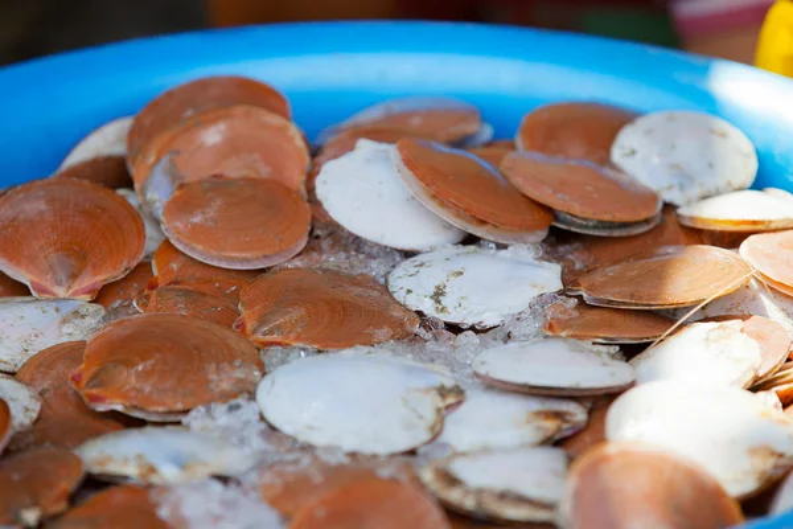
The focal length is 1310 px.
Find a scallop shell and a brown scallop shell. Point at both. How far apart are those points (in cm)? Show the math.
Scallop shell: at (357, 401), depth ≈ 63.1 cm
Brown scallop shell: at (164, 366), depth ≈ 64.1 cm
Gap across the image ≈ 9.6 cm
Depth gap = 64.1 − 63.1 = 1.0 cm
Straight-line distance = √(gap across the image² + depth gap²) = √(9.6² + 1.0²) = 9.7 cm
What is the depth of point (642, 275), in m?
0.712
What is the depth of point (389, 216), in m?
0.773
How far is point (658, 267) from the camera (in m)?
0.717
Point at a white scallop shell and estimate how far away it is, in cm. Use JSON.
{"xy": [472, 284], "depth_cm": 72.3}
